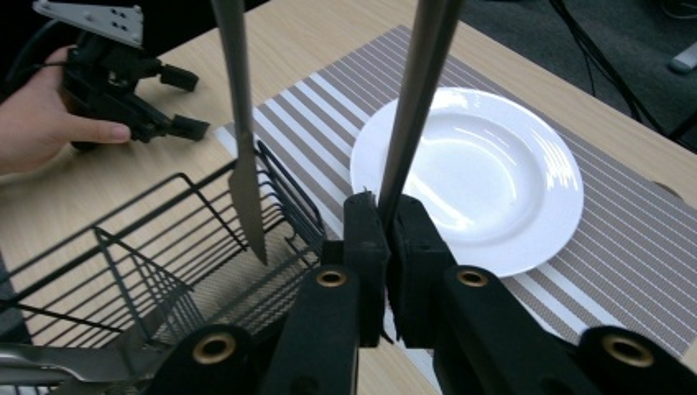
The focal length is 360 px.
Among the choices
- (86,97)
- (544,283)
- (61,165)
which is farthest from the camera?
(61,165)

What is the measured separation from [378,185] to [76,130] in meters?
0.285

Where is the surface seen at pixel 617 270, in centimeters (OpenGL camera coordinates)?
(23.8, -6.5, -31.4)

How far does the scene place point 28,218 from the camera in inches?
14.15

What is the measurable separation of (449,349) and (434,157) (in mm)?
317

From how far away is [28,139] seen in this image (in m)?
0.316

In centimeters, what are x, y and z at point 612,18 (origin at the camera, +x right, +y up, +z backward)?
(111.1, 74.8, -149.0)

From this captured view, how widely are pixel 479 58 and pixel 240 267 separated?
387mm

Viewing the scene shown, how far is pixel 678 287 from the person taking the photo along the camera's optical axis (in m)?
0.305

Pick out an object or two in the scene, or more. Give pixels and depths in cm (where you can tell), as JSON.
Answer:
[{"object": "knife", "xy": [242, 140]}, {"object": "black wire basket", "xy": [124, 247]}, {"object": "white plate", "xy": [484, 176], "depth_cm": 35.8}, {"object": "fork", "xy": [416, 91]}]

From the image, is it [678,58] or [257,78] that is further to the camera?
[678,58]

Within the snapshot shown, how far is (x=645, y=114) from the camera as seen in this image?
1213mm

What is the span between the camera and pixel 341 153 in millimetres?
389

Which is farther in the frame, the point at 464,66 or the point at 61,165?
the point at 464,66

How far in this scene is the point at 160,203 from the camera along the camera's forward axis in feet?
1.196

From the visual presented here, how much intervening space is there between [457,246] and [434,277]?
0.244 m

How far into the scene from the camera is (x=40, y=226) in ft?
1.162

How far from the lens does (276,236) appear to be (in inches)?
13.46
